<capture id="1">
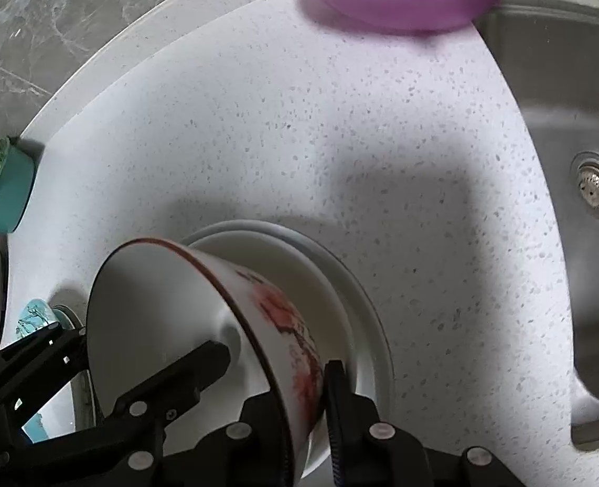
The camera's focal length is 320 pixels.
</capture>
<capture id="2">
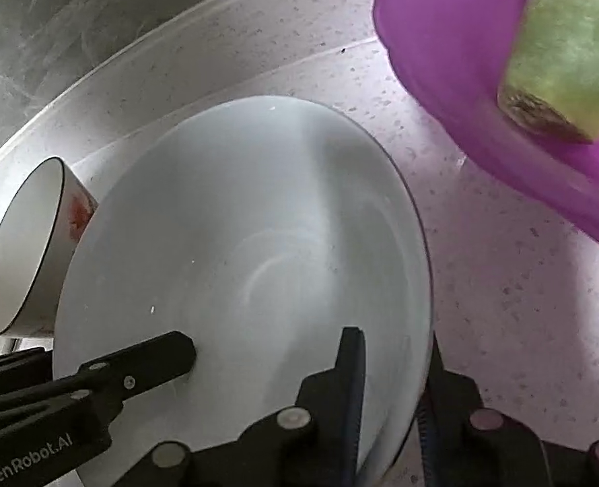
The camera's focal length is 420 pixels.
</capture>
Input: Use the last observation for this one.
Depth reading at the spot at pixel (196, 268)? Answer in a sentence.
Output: It's 0.205m away.
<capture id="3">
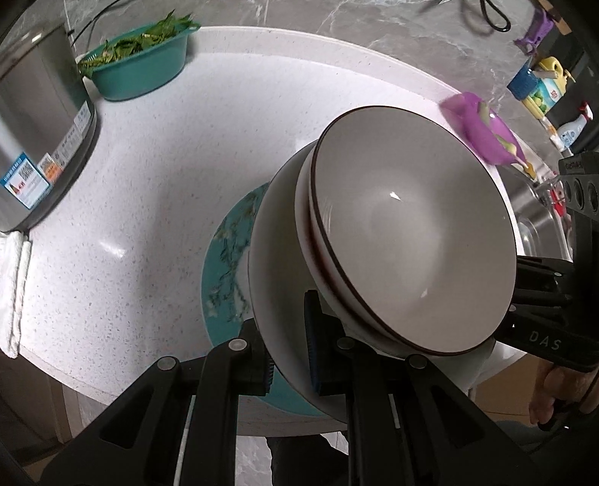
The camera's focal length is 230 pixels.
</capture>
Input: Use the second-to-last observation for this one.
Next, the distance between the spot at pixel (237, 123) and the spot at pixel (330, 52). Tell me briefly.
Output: About 0.103m apart.
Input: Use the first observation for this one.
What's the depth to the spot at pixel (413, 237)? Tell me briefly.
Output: Estimated at 0.180m.
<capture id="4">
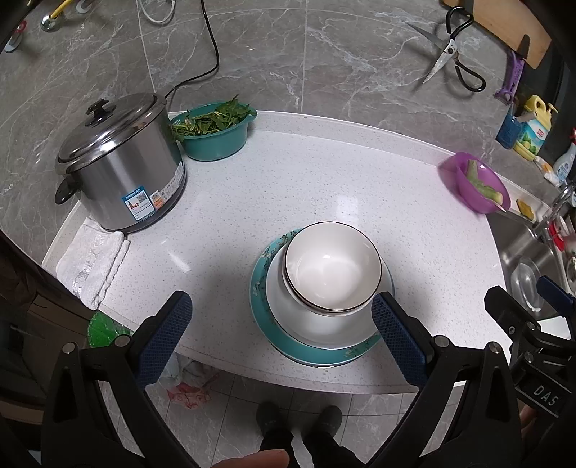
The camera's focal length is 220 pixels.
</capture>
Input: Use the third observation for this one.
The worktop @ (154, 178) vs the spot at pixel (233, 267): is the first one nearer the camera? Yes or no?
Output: No.
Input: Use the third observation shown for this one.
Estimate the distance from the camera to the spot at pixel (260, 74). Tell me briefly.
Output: Somewhere near 0.311m.
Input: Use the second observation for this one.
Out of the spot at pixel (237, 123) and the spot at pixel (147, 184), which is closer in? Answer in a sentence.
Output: That would be the spot at pixel (237, 123).
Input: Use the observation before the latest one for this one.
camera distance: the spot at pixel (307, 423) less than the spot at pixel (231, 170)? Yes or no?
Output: Yes.
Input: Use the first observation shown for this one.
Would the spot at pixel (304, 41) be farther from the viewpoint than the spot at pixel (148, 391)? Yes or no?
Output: Yes.
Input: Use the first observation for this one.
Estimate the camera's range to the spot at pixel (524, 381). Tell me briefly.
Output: Roughly 0.134m from the viewpoint.
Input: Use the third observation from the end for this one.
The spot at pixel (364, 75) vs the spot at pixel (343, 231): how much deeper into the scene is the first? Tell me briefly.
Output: Estimated 0.048m.
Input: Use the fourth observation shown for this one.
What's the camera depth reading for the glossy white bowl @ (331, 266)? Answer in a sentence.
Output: The camera is 0.293m from the glossy white bowl @ (331, 266).
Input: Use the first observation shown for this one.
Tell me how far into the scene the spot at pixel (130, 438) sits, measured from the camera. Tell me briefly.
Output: Roughly 0.068m.
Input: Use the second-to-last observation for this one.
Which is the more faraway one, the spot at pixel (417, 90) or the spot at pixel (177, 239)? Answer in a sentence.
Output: My answer is the spot at pixel (417, 90).
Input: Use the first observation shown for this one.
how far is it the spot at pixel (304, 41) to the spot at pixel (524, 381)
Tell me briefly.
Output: Just about 0.316m.
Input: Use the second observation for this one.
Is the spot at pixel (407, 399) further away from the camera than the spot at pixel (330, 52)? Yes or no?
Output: No.
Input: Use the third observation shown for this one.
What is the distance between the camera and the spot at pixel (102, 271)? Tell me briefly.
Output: Around 0.169m.
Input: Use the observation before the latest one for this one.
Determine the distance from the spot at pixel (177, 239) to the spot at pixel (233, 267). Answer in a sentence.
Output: My estimate is 0.085m.
